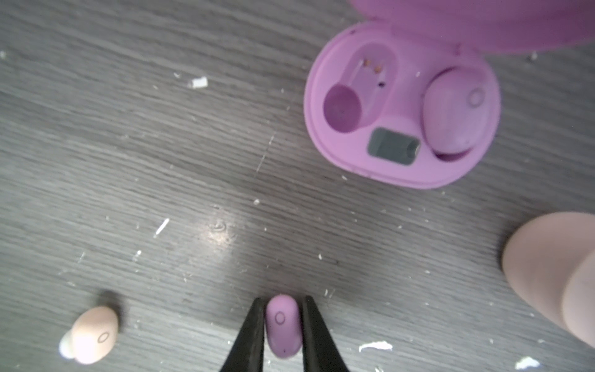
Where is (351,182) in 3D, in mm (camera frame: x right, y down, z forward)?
(27, -2, 85)

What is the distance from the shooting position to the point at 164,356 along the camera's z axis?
10.4 cm

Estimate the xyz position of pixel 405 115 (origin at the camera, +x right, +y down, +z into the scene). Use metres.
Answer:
(0.036, -0.020, 0.062)

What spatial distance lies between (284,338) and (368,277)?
0.142 ft

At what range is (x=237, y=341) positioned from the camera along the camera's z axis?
6.8cm

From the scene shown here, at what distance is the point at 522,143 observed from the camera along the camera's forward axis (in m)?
0.081

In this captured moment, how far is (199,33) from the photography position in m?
0.074

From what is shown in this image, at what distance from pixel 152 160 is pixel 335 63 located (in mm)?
76

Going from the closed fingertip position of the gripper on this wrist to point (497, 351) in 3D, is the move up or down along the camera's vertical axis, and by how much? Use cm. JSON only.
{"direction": "down", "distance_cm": 2.3}

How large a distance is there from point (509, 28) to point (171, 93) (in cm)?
10.0

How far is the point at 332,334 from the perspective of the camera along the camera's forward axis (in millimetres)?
100

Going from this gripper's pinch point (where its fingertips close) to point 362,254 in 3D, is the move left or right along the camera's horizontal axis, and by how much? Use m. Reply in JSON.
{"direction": "right", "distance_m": 0.035}

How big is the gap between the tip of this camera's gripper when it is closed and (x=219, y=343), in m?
0.038

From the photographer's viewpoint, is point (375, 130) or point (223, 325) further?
point (223, 325)

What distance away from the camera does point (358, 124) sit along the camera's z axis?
6.4 cm

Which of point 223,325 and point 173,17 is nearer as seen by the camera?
point 173,17

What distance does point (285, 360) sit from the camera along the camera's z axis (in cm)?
10.4

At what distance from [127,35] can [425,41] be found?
97mm

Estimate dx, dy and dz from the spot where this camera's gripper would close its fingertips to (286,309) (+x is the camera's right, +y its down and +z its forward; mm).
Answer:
(2, -3, -7)

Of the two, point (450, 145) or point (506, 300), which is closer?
point (450, 145)

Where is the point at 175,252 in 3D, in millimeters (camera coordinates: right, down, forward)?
(-48, 27, 92)

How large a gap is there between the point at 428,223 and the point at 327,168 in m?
0.049

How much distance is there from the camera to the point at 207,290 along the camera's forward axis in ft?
0.315

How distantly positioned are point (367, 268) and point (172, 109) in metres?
0.102

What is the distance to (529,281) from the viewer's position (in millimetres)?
78
